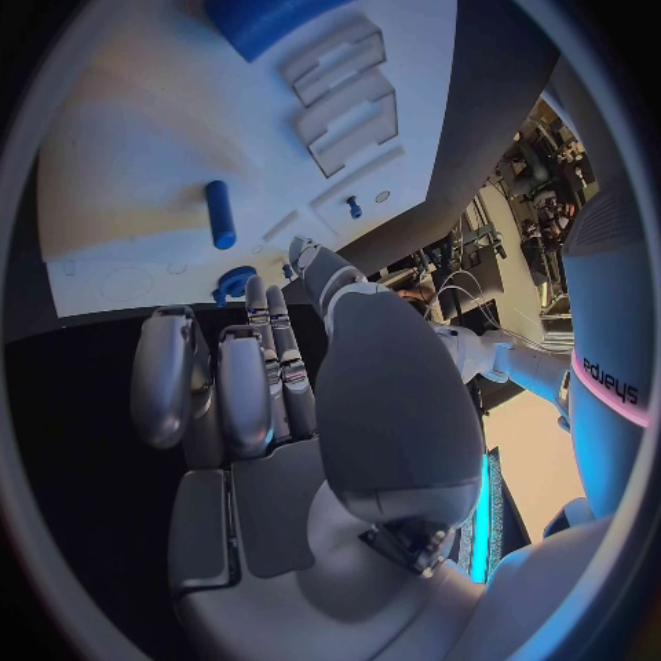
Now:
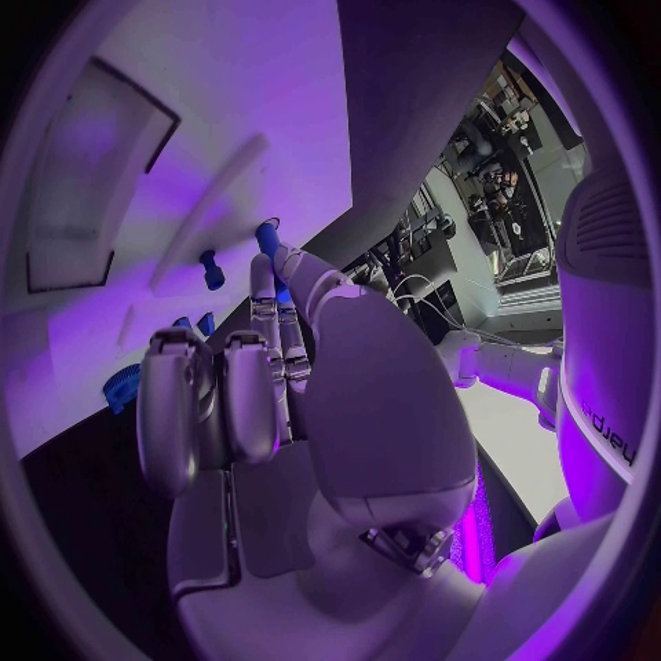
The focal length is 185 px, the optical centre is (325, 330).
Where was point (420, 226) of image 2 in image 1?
[472, 240]
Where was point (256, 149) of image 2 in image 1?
[396, 152]
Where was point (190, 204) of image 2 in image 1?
[360, 166]
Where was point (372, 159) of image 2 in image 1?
[443, 170]
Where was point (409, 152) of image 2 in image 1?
[467, 169]
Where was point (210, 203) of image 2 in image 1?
[369, 169]
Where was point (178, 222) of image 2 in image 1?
[350, 172]
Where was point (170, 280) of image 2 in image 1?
[325, 204]
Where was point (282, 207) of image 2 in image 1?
[392, 187]
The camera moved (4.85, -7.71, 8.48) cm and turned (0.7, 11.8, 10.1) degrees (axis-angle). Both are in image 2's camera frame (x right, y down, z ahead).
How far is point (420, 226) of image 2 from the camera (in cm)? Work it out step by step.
Same point in image 1: (472, 240)
Lens distortion: too large to triangulate
Depth ≈ 125.3 cm
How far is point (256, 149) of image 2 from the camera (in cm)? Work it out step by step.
Same point in image 1: (396, 152)
Lens distortion: too large to triangulate
Depth ≈ 7.2 cm
